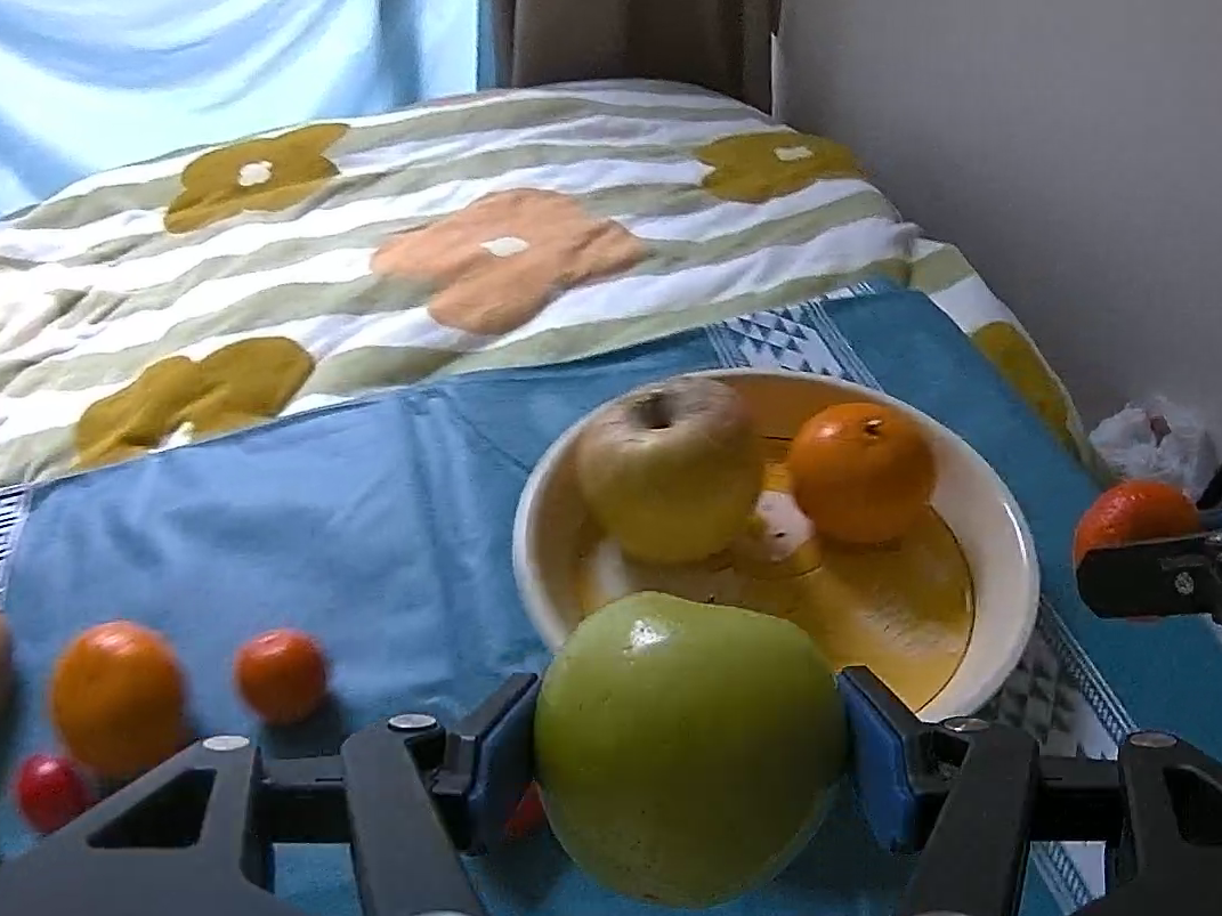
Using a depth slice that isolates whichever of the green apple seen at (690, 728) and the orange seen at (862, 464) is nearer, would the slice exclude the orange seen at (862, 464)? Yes
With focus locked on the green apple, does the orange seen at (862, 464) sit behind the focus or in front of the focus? Behind the focus
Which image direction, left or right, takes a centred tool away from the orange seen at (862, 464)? Left
